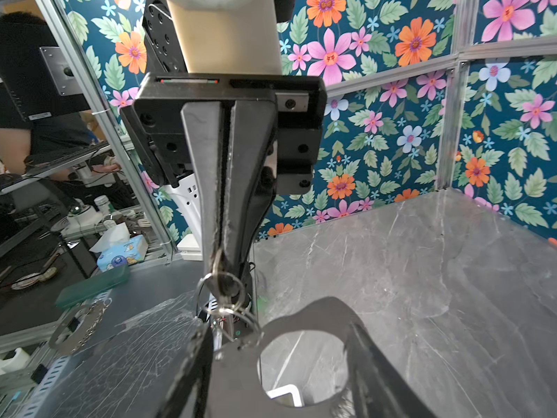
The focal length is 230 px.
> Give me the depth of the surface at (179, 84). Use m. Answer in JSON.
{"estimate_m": 0.119}
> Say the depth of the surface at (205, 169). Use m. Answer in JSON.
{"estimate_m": 0.103}
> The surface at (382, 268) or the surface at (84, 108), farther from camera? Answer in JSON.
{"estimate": "surface at (84, 108)"}
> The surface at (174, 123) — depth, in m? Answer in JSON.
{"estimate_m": 0.122}
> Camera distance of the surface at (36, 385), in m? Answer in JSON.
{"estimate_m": 0.536}
